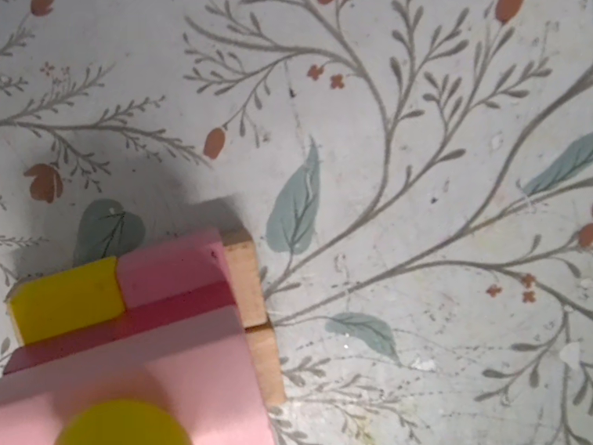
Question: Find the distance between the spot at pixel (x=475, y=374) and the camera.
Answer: Somewhere near 196 millimetres.

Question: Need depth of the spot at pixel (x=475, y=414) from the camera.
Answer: 199 millimetres.

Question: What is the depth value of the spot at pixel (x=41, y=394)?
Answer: The spot at pixel (x=41, y=394) sits about 101 millimetres away.

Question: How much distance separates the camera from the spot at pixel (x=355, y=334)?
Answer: Looks like 183 millimetres.

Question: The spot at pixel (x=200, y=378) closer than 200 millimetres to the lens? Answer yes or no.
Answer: yes

